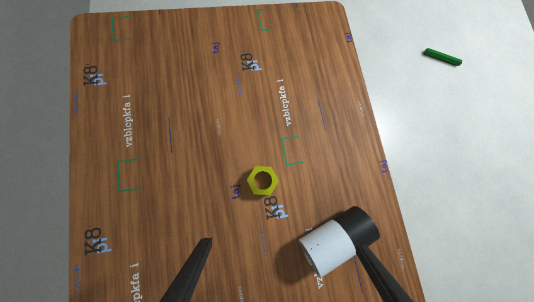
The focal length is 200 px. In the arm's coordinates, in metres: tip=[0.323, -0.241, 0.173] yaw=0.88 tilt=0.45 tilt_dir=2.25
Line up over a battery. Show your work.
Battery: at (338, 240)
Spot straight below the gripper: (266, 219)
Offset right in the picture ≈ 0.056 m
Offset up in the picture ≈ -0.010 m
Picture right, in the arm's axes = (cos(yaw), sin(yaw)) = (cos(0.88), sin(0.88)) = (0.637, 0.771)
Picture up, in the arm's axes = (-sin(yaw), cos(yaw)) = (-0.771, 0.637)
Move = offset right × picture right + offset up × picture up = 0.056 × (0.637, 0.771) + (-0.010) × (-0.771, 0.637) = (0.043, 0.037) m
New position = tip + move = (0.323, -0.241) + (0.043, 0.037) = (0.366, -0.204) m
Distance to move = √(0.043² + 0.037²) = 0.057 m
Lined up before moving (within 0.02 m)? 0.057 ≥ 0.02, so no
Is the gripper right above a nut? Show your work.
Nut: at (272, 175)
Spot straight below the gripper: (266, 219)
Offset right in the picture ≈ 0.002 m
Offset up in the picture ≈ 0.040 m
Picture right, in the arm's axes = (cos(yaw), sin(yaw)) = (cos(0.88), sin(0.88)) = (0.637, 0.771)
Picture up, in the arm's axes = (-sin(yaw), cos(yaw)) = (-0.771, 0.637)
Move = offset right × picture right + offset up × picture up = 0.002 × (0.637, 0.771) + 0.040 × (-0.771, 0.637) = (-0.030, 0.027) m
New position = tip + move = (0.323, -0.241) + (-0.030, 0.027) = (0.293, -0.214) m
Distance to move = √((-0.030)² + 0.027²) = 0.040 m
Lined up (within 0.02 m)? 0.040 ≥ 0.02, so no
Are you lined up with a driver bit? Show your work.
Driver bit: at (443, 56)
Spot straight below the gripper: (266, 219)
Offset right in the picture ≈ 0.205 m
Offset up in the picture ≈ 0.196 m
Picture right, in the arm's axes = (cos(yaw), sin(yaw)) = (cos(0.88), sin(0.88)) = (0.637, 0.771)
Picture up, in the arm's axes = (-sin(yaw), cos(yaw)) = (-0.771, 0.637)
Move = offset right × picture right + offset up × picture up = 0.205 × (0.637, 0.771) + 0.196 × (-0.771, 0.637) = (-0.021, 0.283) m
New position = tip + move = (0.323, -0.241) + (-0.021, 0.283) = (0.302, 0.042) m
Distance to move = √((-0.021)² + 0.283²) = 0.284 m
Lined up (within 0.02 m)? 0.284 ≥ 0.02, so no
